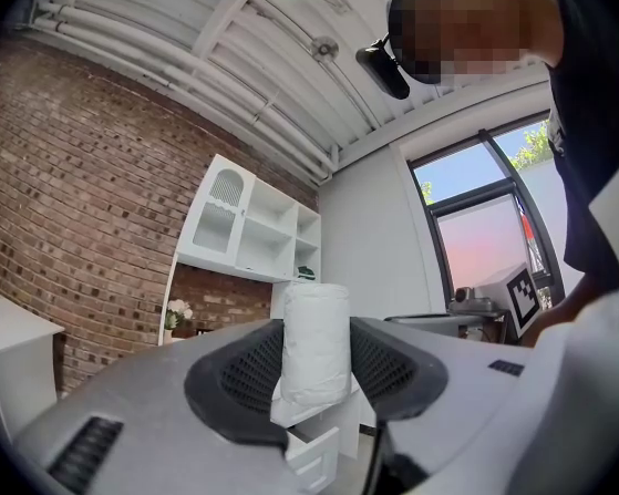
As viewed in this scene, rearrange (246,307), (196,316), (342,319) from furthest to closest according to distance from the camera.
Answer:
(246,307)
(196,316)
(342,319)

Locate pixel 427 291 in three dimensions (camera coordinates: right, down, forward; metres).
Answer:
(0.875, 0.346, 1.076)

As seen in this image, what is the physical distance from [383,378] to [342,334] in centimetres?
3.6

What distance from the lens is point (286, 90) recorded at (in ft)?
4.289

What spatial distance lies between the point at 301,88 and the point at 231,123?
82.3cm

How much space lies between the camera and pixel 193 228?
77.2 centimetres

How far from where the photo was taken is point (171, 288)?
0.883 m

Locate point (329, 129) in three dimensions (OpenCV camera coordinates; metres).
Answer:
(0.240, -1.459, 1.758)

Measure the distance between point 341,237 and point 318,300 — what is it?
1697mm

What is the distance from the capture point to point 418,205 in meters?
1.282

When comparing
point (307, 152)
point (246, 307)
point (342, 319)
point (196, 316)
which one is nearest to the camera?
point (342, 319)

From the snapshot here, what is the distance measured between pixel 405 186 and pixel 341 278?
1096 mm

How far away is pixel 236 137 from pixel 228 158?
13.40 inches

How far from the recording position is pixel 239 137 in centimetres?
150.0

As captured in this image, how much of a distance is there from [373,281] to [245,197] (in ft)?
3.985

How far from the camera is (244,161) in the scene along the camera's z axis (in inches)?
59.28

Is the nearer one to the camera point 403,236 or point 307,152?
point 403,236

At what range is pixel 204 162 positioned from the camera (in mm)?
1196

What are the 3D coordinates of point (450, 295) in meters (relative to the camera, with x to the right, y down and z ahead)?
(1.172, 0.426, 1.138)

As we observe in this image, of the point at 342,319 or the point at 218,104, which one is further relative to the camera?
the point at 218,104

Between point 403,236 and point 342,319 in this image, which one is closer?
point 342,319

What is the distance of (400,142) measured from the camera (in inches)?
61.27

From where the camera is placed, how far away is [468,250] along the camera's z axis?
3.823ft
